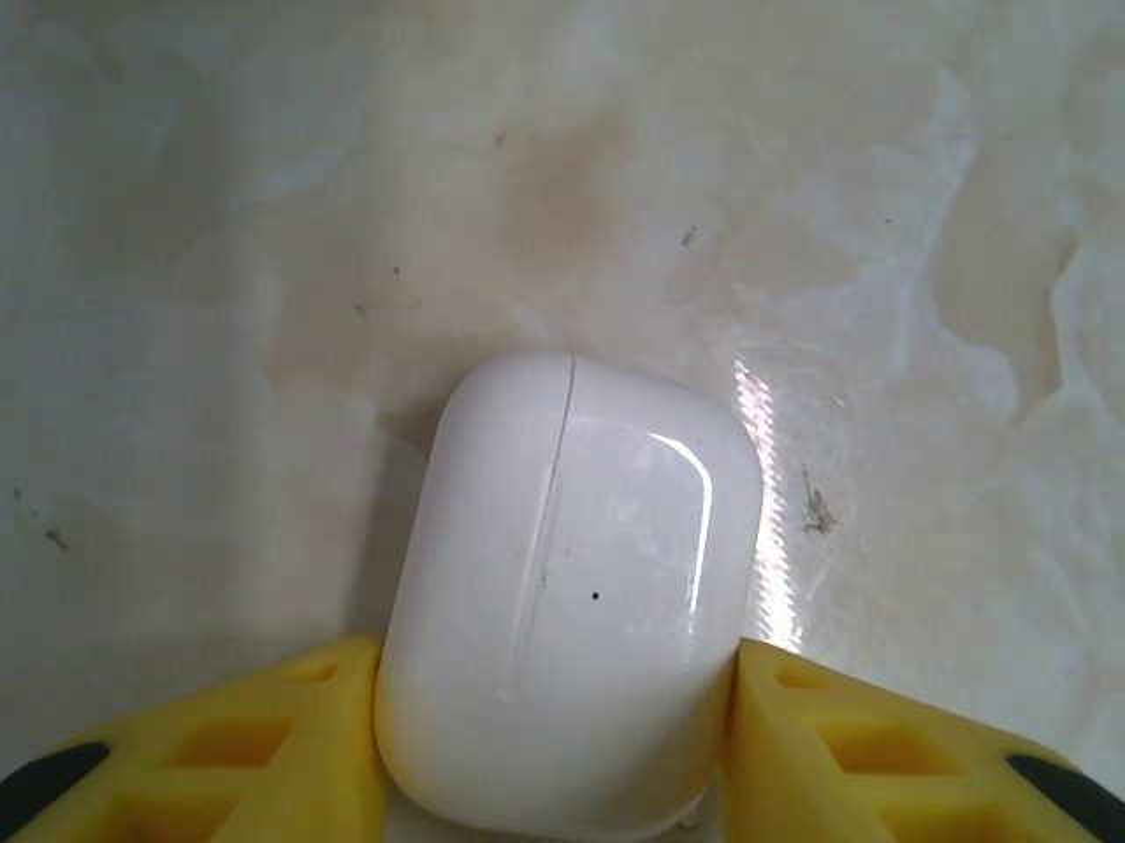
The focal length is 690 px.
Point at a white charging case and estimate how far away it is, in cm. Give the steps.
Position in the image: (572, 598)
Edges: (404, 568), (739, 634)
Size in pixels = √((739 - 404)² + (634 - 568)²) = 341 px
Physical size ≈ 4.2 cm
Distance from the camera = focal length × physical size / size in pixels = 690 × 4.2 / 341 = 8.5 cm
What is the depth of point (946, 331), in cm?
11.6
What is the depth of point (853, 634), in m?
0.11
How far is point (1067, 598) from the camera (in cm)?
11.2
